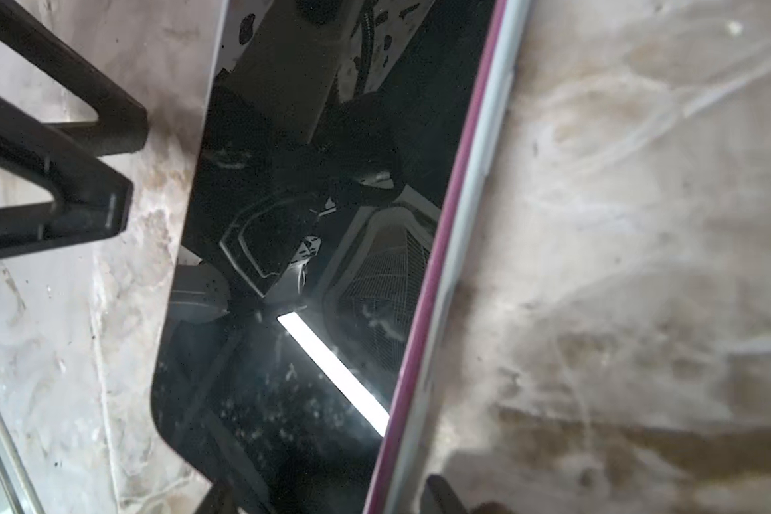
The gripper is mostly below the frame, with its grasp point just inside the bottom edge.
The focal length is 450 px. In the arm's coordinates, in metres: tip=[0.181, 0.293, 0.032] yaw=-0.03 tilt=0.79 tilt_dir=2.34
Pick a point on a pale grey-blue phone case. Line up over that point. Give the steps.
Pale grey-blue phone case: pixel (518, 24)
Spot straight below the gripper: (333, 496)
Error right in the image ≈ 0.038 m
Error up in the image ≈ 0.088 m
Image right, in the arm's axes = (cos(yaw), sin(yaw)) = (cos(-0.03), sin(-0.03)) = (1.000, -0.030)
Image up, in the arm's axes = (-sin(yaw), cos(yaw)) = (0.030, 1.000)
Move = error right × image right + error up × image up = 0.038 × (1.000, -0.030) + 0.088 × (0.030, 1.000) = (0.041, 0.087) m
New position = tip + move = (0.181, 0.293) + (0.041, 0.087) = (0.222, 0.380) m
Length of the move = √(0.041² + 0.087²) = 0.096 m
Lined up to begin with (within 0.02 m)? 0.096 ≥ 0.02, so no
